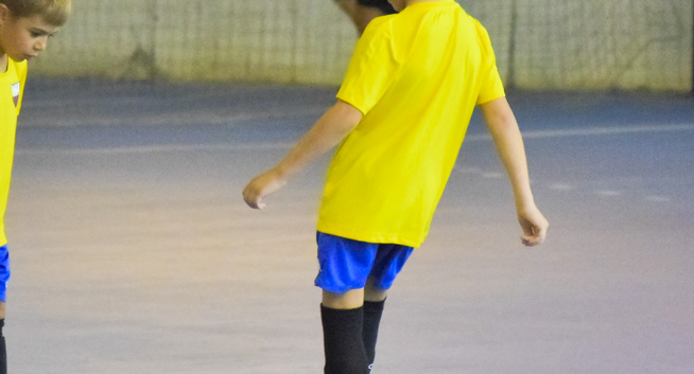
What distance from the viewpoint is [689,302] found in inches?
468

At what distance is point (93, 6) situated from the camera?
3071 centimetres

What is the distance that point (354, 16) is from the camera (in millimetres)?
23386

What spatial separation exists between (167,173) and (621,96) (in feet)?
29.8

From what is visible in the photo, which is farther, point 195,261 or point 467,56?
point 195,261

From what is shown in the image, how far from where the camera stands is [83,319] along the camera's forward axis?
1114 cm

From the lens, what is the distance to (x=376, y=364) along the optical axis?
9969 mm

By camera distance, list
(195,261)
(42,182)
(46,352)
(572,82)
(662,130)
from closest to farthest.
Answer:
1. (46,352)
2. (195,261)
3. (42,182)
4. (662,130)
5. (572,82)

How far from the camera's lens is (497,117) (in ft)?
25.4

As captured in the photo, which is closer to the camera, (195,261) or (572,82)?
(195,261)

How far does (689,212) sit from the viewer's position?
15.8 metres

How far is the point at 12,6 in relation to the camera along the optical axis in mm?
7901

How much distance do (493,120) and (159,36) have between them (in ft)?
74.0

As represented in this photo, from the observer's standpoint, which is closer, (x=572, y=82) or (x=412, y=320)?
(x=412, y=320)

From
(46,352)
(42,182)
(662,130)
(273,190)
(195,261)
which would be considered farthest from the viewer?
(662,130)

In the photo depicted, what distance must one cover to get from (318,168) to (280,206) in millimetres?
2640

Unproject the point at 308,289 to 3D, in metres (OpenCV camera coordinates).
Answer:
(-0.14, 0.36, 12.18)

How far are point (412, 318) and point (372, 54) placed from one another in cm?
394

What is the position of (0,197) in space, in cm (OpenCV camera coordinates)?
(-82, 3, 814)

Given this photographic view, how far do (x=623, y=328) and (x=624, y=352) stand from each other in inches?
26.0

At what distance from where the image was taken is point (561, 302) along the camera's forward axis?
38.8ft

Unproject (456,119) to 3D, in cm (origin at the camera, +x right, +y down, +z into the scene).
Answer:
(24, -15, 767)

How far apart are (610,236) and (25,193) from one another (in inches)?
138
